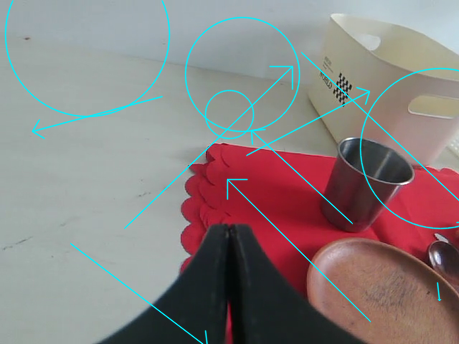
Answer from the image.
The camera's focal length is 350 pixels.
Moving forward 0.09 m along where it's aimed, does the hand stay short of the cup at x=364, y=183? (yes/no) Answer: yes
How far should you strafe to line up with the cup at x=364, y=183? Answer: right: 0.125 m
